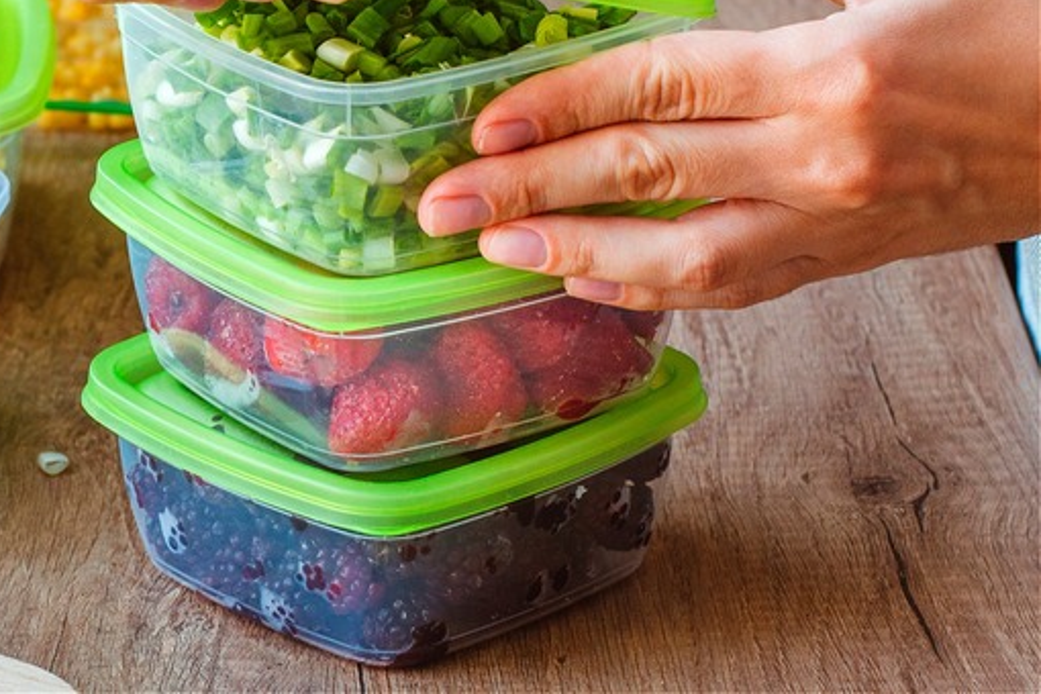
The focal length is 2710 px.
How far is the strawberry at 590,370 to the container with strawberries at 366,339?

The estimated distance from the container with strawberries at 366,339 to the strawberry at 590,370 is 5.9 cm.

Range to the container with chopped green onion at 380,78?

Seen from the camera, the container with chopped green onion at 380,78 lies at a depth of 62.6 cm.

